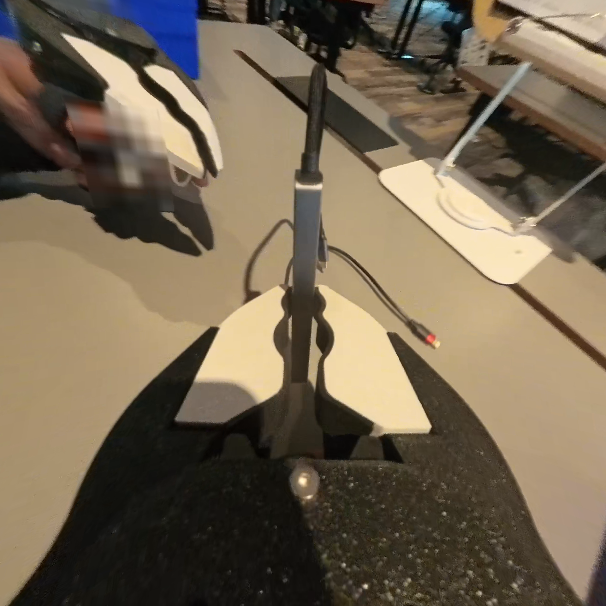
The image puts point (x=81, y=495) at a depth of 0.05 meters.
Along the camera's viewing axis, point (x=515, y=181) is 2.24 meters out.
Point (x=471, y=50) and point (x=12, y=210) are 4.48 meters apart.
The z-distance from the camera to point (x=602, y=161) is 1.06 meters.
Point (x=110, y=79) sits 0.13 meters from the camera.
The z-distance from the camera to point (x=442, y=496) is 0.05 meters.
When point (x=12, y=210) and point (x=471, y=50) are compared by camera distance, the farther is point (x=471, y=50).
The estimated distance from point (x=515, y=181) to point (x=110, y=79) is 3.04 meters.
